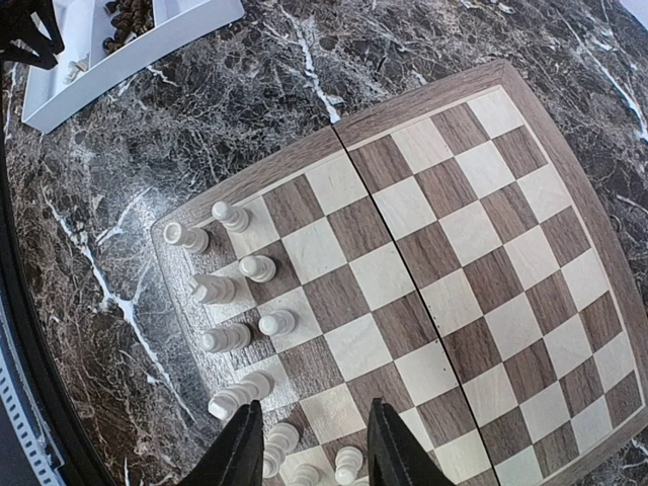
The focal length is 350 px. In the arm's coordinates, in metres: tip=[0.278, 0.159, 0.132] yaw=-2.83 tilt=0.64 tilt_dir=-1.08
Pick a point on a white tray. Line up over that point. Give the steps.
White tray: at (183, 20)
Where the gripper would land: (340, 366)
Error right in the picture: about -0.130 m
Error up in the picture: about 0.276 m
Picture right, in the arm's axes = (cos(yaw), sin(yaw)) = (cos(-2.83), sin(-2.83)) = (-0.952, -0.307)
Picture up, in the arm's axes = (-sin(yaw), cos(yaw)) = (0.307, -0.952)
Move = error right * picture right + error up * picture up = -0.130 * (-0.952, -0.307) + 0.276 * (0.307, -0.952) = (0.208, -0.223) m
Goal = tip + move = (0.278, 0.159) + (0.208, -0.223) = (0.486, -0.064) m
Distance to move = sqrt(0.208^2 + (-0.223)^2) = 0.305 m
Already lined up (within 0.02 m)? 0.305 >= 0.02, so no
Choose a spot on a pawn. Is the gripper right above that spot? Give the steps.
Pawn: at (235, 218)
Where the gripper would land: (340, 366)
Error right in the picture: about -0.059 m
Error up in the picture: about 0.085 m
Picture right, in the arm's axes = (cos(yaw), sin(yaw)) = (cos(-2.83), sin(-2.83)) = (-0.952, -0.307)
Picture up, in the arm's axes = (-sin(yaw), cos(yaw)) = (0.307, -0.952)
Move = error right * picture right + error up * picture up = -0.059 * (-0.952, -0.307) + 0.085 * (0.307, -0.952) = (0.082, -0.063) m
Goal = tip + move = (0.278, 0.159) + (0.082, -0.063) = (0.360, 0.096) m
Distance to move = sqrt(0.082^2 + (-0.063)^2) = 0.103 m
Lined up (within 0.02 m)? 0.103 >= 0.02, so no
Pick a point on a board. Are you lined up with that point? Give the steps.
Board: at (456, 280)
Where the gripper would land: (340, 366)
Error right in the picture: about 0.066 m
Error up in the picture: about 0.046 m
Picture right, in the arm's axes = (cos(yaw), sin(yaw)) = (cos(-2.83), sin(-2.83)) = (-0.952, -0.307)
Picture up, in the arm's axes = (-sin(yaw), cos(yaw)) = (0.307, -0.952)
Move = error right * picture right + error up * picture up = 0.066 * (-0.952, -0.307) + 0.046 * (0.307, -0.952) = (-0.049, -0.064) m
Goal = tip + move = (0.278, 0.159) + (-0.049, -0.064) = (0.229, 0.095) m
Distance to move = sqrt((-0.049)^2 + (-0.064)^2) = 0.081 m
Lined up (within 0.02 m)? 0.081 >= 0.02, so no
